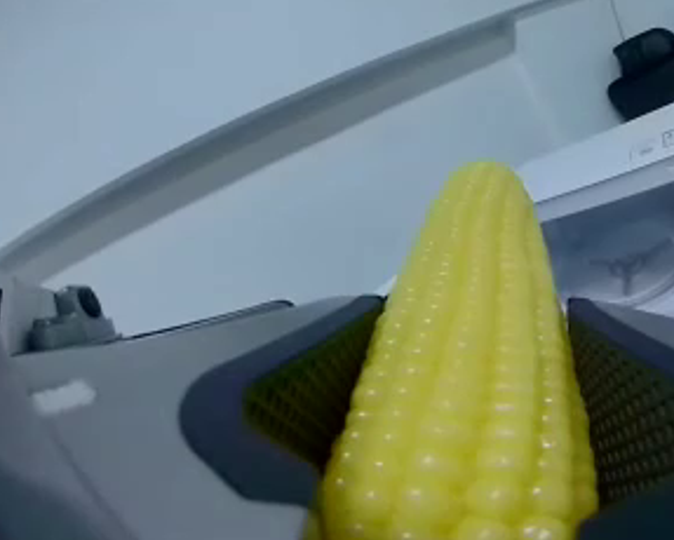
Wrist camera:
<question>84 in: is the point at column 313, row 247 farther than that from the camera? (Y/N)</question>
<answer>N</answer>
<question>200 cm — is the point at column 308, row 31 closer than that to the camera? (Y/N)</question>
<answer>Y</answer>
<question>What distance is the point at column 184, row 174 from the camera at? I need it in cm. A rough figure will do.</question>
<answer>131</answer>
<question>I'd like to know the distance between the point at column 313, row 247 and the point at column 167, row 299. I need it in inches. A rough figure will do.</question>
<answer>23</answer>
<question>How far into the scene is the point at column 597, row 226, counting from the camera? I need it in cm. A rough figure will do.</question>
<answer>59</answer>
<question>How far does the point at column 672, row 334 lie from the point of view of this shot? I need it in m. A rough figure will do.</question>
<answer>0.05</answer>
